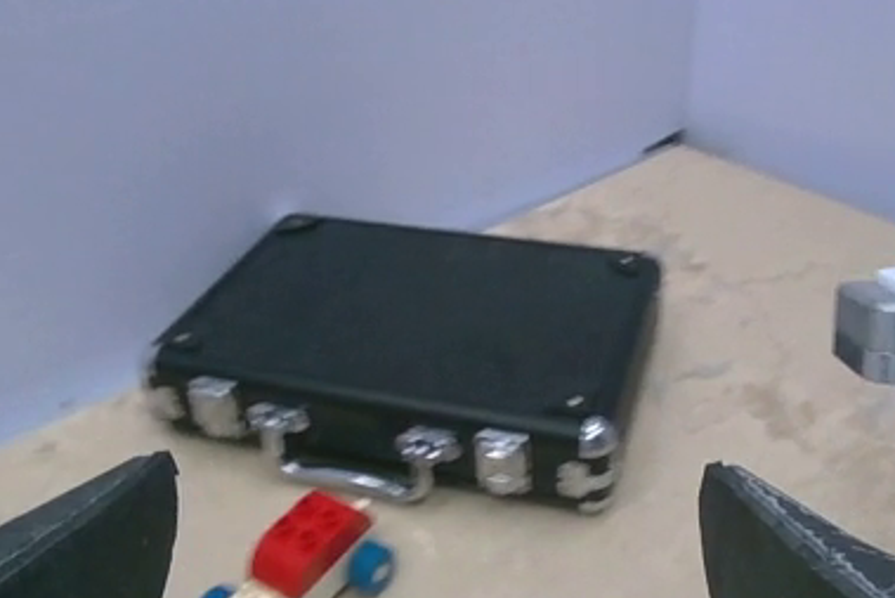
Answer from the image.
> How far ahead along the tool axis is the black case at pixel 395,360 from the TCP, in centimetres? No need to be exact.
27 cm.
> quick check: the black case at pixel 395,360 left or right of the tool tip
Left.
